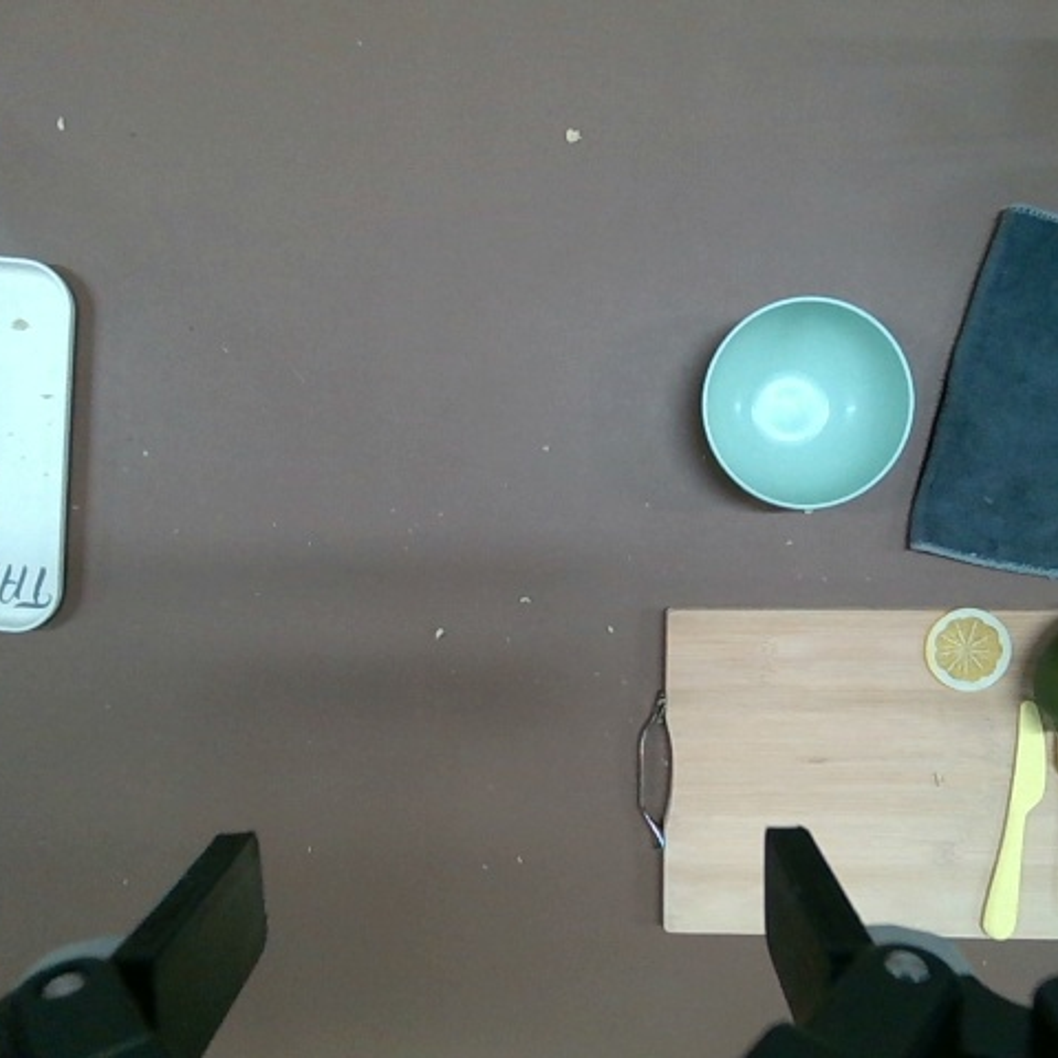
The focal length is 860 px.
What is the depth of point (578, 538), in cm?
60.0
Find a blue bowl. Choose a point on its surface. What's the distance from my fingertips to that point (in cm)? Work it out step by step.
Where the fingertips would meet: pixel (515, 842), depth: about 16.4 cm
Blue bowl: pixel (810, 386), depth: about 57.0 cm
Ahead = object depth - fingertip depth = 57.0 - 16.4 = 40.6 cm
Right of the fingertips: about 17.1 cm
Down from the fingertips: about -15.7 cm
Distance = sqrt(ahead^2 + right^2 + down^2) = sqrt(40.6^2 + 17.1^2 + (-15.7)^2) = 46.8 cm
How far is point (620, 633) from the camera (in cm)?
60.5
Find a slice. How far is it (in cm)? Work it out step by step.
Pixel: (970, 644)
Opposite edges: (926, 650), (1010, 650)
Size in the image = 1010 - 926 = 84 px
Physical size: about 5.7 cm
Depth = focal length * physical size / size in the image = 860 * 5.7 / 84 = 58.4 cm
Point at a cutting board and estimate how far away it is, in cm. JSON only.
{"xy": [810, 717], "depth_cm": 59.2}
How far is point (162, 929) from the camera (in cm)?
11.7
